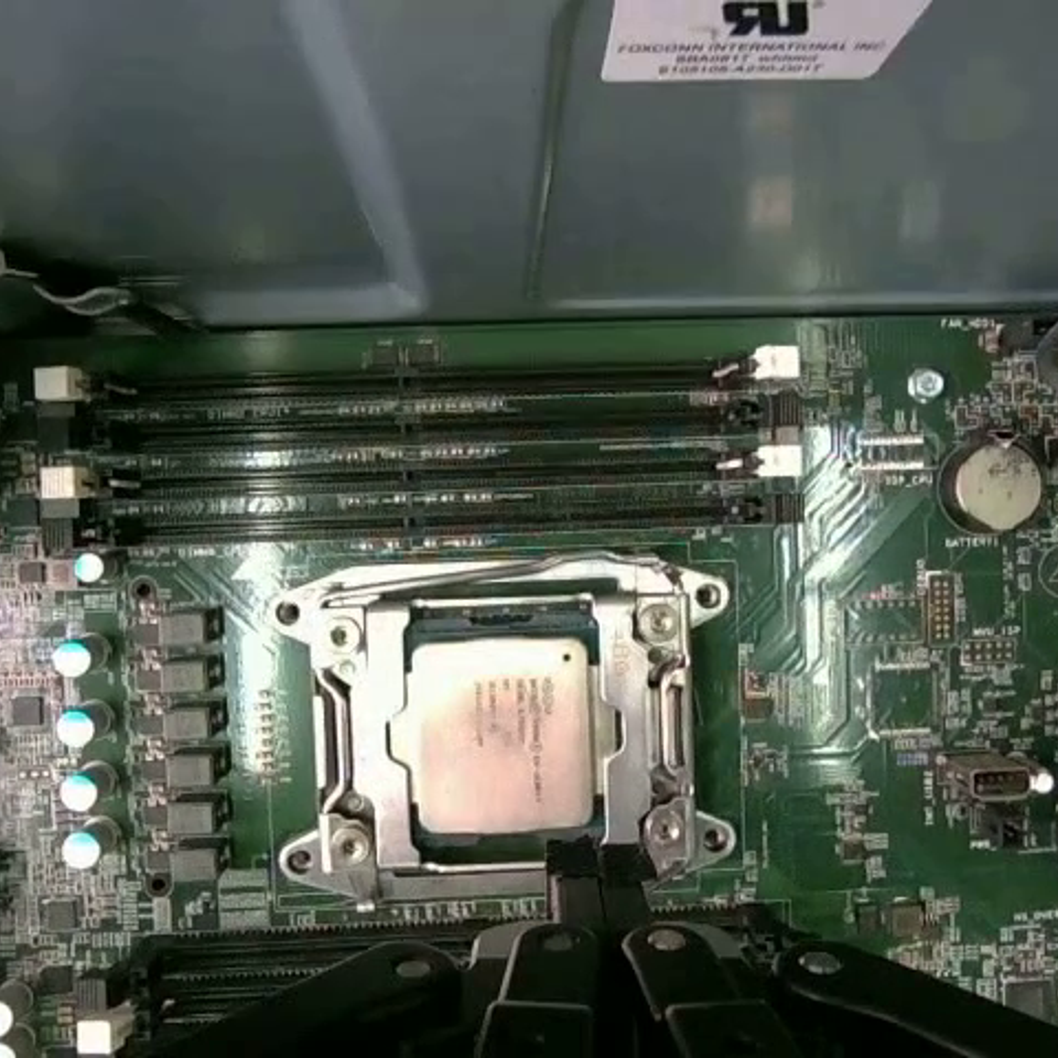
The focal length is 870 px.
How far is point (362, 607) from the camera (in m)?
0.189
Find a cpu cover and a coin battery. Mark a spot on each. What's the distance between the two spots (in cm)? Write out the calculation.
Cpu cover: pixel (664, 708), depth ≈ 19.2 cm
Coin battery: pixel (988, 483), depth ≈ 19.4 cm
Offset in the image plane ≈ 8.9 cm
Depth offset = 19.4 - 19.2 = 0.2 cm
Total distance = √(offset in the image plane² + depth offset²) = √(8.9² + 0.2²) = 8.9 cm
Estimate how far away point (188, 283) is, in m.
0.176
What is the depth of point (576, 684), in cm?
18.9
